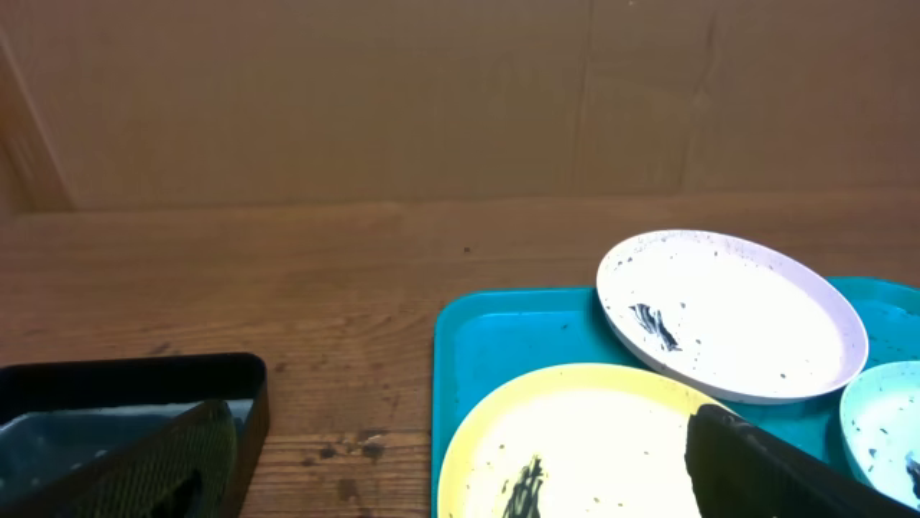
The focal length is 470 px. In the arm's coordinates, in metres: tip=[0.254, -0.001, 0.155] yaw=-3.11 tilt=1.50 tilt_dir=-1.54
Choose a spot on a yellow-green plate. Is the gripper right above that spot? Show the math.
Yellow-green plate: at (588, 446)
Spot straight below the gripper: below the picture
Offset right in the picture: about 0.076 m
Offset up in the picture: about 0.118 m
Picture right, in the arm's axes = (cos(yaw), sin(yaw)) = (cos(-3.11), sin(-3.11)) = (-1.000, -0.032)
Picture up, in the arm's axes = (-sin(yaw), cos(yaw)) = (0.032, -1.000)
Move = offset right * picture right + offset up * picture up = 0.076 * (-1.000, -0.032) + 0.118 * (0.032, -1.000) = (-0.072, -0.120) m
New position = tip + move = (0.254, -0.001) + (-0.072, -0.120) = (0.182, -0.121) m
Distance to move = sqrt((-0.072)^2 + (-0.120)^2) = 0.140 m
Lined up (within 0.02 m)? 0.140 >= 0.02, so no
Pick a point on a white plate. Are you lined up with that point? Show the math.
White plate: at (730, 311)
Spot straight below the gripper: below the picture
Offset right in the picture: about 0.219 m
Offset up in the picture: about 0.239 m
Picture right, in the arm's axes = (cos(yaw), sin(yaw)) = (cos(-3.11), sin(-3.11)) = (-1.000, -0.032)
Picture up, in the arm's axes = (-sin(yaw), cos(yaw)) = (0.032, -1.000)
Move = offset right * picture right + offset up * picture up = 0.219 * (-1.000, -0.032) + 0.239 * (0.032, -1.000) = (-0.211, -0.246) m
New position = tip + move = (0.254, -0.001) + (-0.211, -0.246) = (0.043, -0.247) m
Distance to move = sqrt((-0.211)^2 + (-0.246)^2) = 0.324 m
Lined up (within 0.02 m)? 0.324 >= 0.02, so no
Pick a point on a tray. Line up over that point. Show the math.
Tray: at (496, 338)
Spot straight below the gripper: below the picture
Offset right in the picture: about 0.028 m
Offset up in the picture: about 0.222 m
Picture right, in the arm's axes = (cos(yaw), sin(yaw)) = (cos(-3.11), sin(-3.11)) = (-1.000, -0.032)
Picture up, in the arm's axes = (-sin(yaw), cos(yaw)) = (0.032, -1.000)
Move = offset right * picture right + offset up * picture up = 0.028 * (-1.000, -0.032) + 0.222 * (0.032, -1.000) = (-0.021, -0.223) m
New position = tip + move = (0.254, -0.001) + (-0.021, -0.223) = (0.233, -0.224) m
Distance to move = sqrt((-0.021)^2 + (-0.223)^2) = 0.224 m
Lined up to begin with (within 0.02 m)? 0.224 >= 0.02, so no
